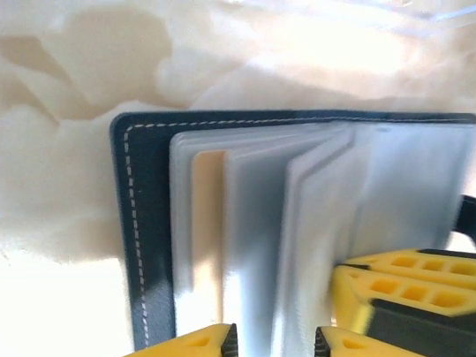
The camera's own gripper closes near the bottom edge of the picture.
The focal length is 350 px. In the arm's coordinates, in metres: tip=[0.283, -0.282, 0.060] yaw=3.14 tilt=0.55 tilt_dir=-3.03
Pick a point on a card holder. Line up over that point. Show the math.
Card holder: pixel (142, 230)
Spot straight below the gripper: (226, 282)
Gap right in the picture: about -0.023 m
Gap up in the picture: about 0.022 m
Picture right, in the arm's axes = (cos(yaw), sin(yaw)) = (cos(3.14), sin(3.14)) = (-1.000, 0.002)
Picture up, in the arm's axes = (-sin(yaw), cos(yaw)) = (-0.002, -1.000)
Move = gap right * picture right + gap up * picture up = -0.023 * (-1.000, 0.002) + 0.022 * (-0.002, -1.000) = (0.023, -0.022) m
New position = tip + move = (0.283, -0.282) + (0.023, -0.022) = (0.306, -0.304) m
Distance to move = sqrt(0.023^2 + (-0.022)^2) = 0.032 m
Lined up before the move (within 0.02 m)? 0.032 >= 0.02, so no
